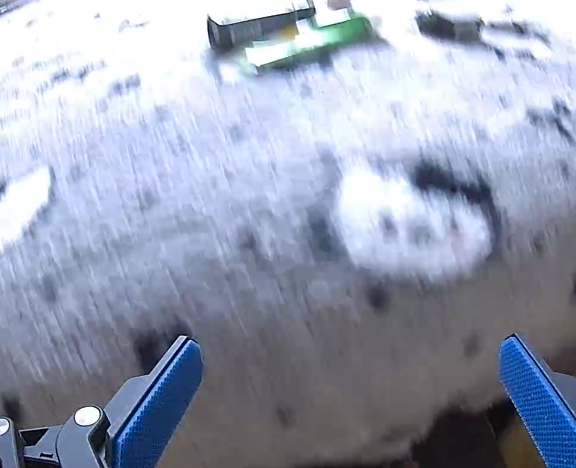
Can you see whether pixel (214, 197) or pixel (250, 407) is farther from the camera?
=> In this photo, of pixel (214, 197) and pixel (250, 407), the more distant one is pixel (214, 197).
how far away is pixel (291, 79) from the camera in this shot
=> The depth of pixel (291, 79) is 25.8 cm.
Pixel (249, 105) is how far from the camera?
=> Seen from the camera, pixel (249, 105) lies at a depth of 23.4 cm.
